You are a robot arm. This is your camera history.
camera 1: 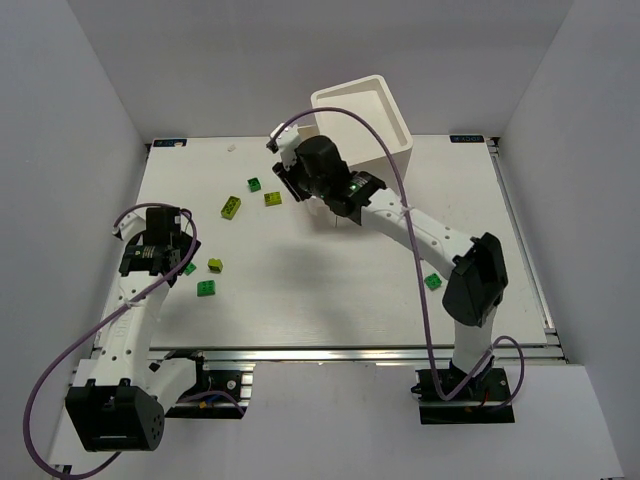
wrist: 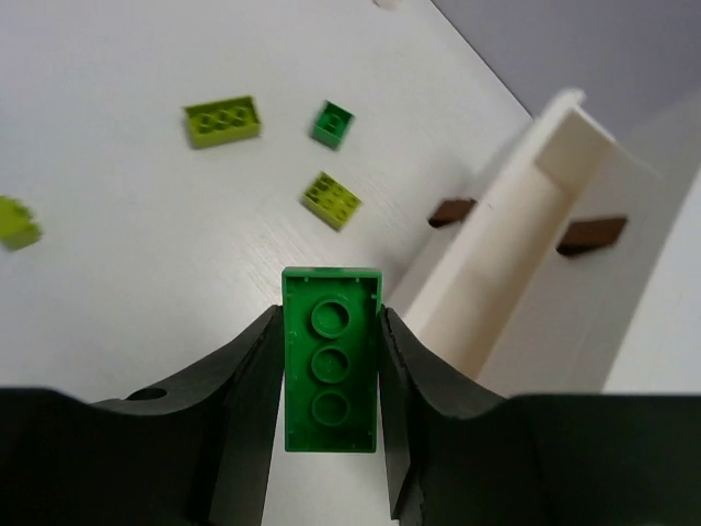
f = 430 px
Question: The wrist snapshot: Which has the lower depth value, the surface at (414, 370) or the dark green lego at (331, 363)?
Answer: Between the dark green lego at (331, 363) and the surface at (414, 370), the nearer to the camera turns out to be the surface at (414, 370).

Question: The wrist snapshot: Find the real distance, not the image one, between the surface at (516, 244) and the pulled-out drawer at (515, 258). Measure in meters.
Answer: The distance from the surface at (516, 244) to the pulled-out drawer at (515, 258) is 0.01 metres.

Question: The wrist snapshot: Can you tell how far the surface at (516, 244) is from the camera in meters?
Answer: The surface at (516, 244) is at a depth of 0.34 metres.

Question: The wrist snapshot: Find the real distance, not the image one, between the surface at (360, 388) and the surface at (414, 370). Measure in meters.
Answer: The estimated distance from the surface at (414, 370) to the surface at (360, 388) is 0.06 metres.

